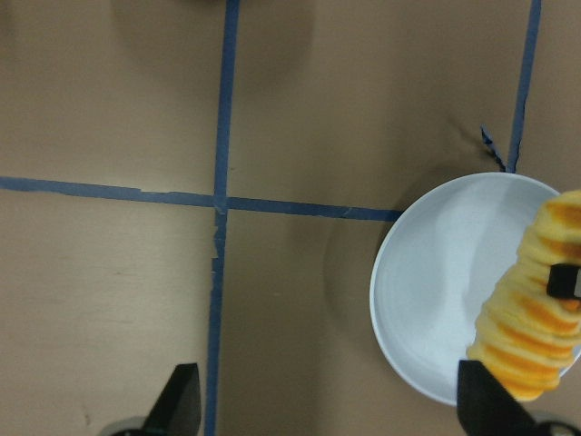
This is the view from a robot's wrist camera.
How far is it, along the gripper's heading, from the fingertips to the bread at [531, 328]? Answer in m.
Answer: Approximately 0.099 m.
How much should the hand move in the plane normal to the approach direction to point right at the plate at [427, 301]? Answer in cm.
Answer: The sideways and vertical offset from the gripper's axis to the plate at [427, 301] is 10.2 cm right and 3.6 cm down.
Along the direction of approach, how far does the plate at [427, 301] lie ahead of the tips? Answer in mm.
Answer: About 203 mm, forward only.
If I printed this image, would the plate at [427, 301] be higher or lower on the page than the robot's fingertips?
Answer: The plate at [427, 301] is higher in the image.
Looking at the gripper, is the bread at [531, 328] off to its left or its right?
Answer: I'd say right.
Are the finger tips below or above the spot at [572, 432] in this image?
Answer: In the image, the finger tips are above the spot at [572, 432].
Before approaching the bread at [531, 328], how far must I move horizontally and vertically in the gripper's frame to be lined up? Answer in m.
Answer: It's 0.135 m right and 0.021 m down in the gripper's frame.
